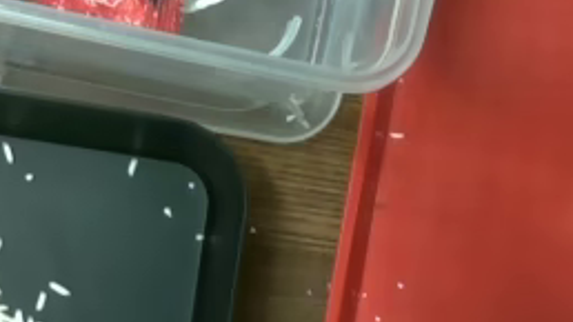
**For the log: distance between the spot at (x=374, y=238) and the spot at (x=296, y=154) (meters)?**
Close to 0.045 meters.

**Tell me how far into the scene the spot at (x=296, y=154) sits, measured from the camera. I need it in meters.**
It's about 0.289 meters away.

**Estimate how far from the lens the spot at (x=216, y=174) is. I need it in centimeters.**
It's about 27.5 centimeters away.

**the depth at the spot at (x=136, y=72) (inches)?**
Estimated at 9.9 inches.

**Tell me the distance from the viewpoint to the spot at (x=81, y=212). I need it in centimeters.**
Approximately 27.3 centimeters.

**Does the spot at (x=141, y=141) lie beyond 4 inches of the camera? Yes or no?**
Yes.

